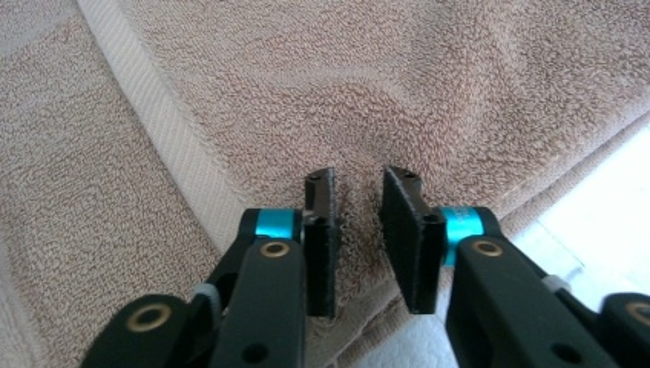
Prompt: which one closer to camera, the spot at pixel (316, 241) or the spot at pixel (630, 65)?
a: the spot at pixel (316, 241)
b: the spot at pixel (630, 65)
Response: a: the spot at pixel (316, 241)

Prompt: What's the straight distance from the spot at pixel (630, 65) over to the spot at pixel (440, 243)?
a: 194 mm
b: 111 mm
Response: b: 111 mm

Prompt: Give me the direct distance from the spot at pixel (55, 220) to the spot at pixel (316, 241).
a: 90 mm
b: 198 mm
Response: a: 90 mm

Prompt: How far apart, point to point, are the spot at pixel (170, 60) and the spot at pixel (557, 57)?
a: 93 mm
b: 156 mm
Response: b: 156 mm

Prompt: Need the farther of the spot at pixel (55, 220) and the spot at pixel (557, 57) from the camera.
a: the spot at pixel (557, 57)
b: the spot at pixel (55, 220)
Response: a: the spot at pixel (557, 57)

